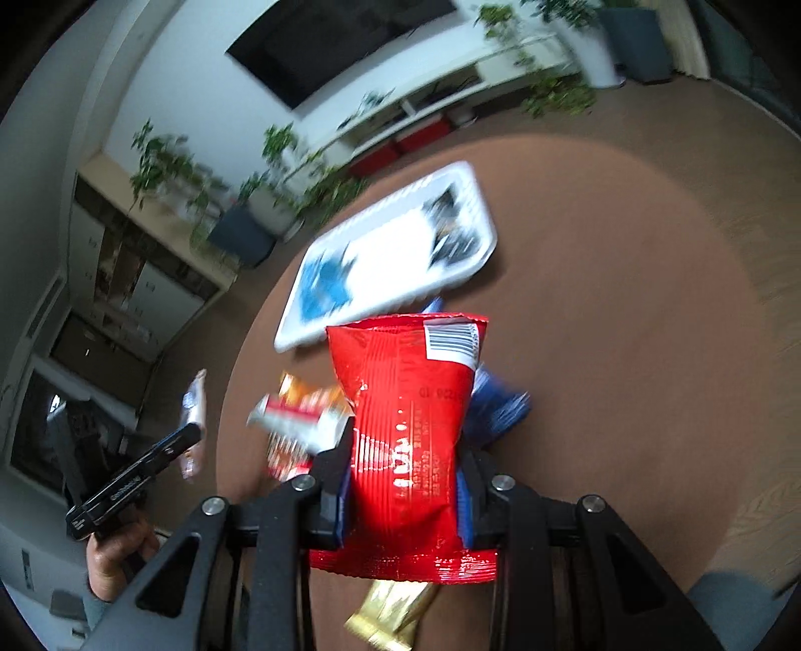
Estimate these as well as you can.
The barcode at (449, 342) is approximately 20 mm in width.
